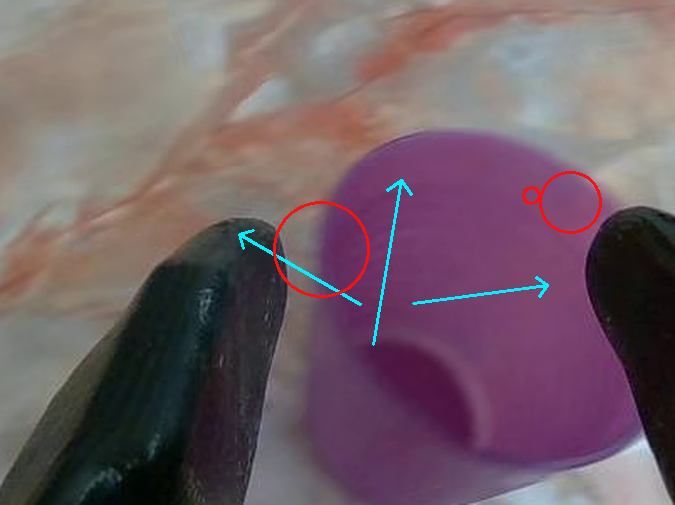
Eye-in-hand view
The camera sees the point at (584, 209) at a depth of 15 cm.
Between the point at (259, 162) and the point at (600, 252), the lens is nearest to the point at (600, 252).
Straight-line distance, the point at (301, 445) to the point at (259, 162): 10 cm.
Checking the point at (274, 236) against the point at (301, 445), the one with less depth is the point at (274, 236).
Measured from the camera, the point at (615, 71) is 32 cm away.
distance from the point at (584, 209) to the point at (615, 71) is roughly 21 cm
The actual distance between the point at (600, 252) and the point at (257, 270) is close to 5 cm.
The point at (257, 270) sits 9 cm from the camera.
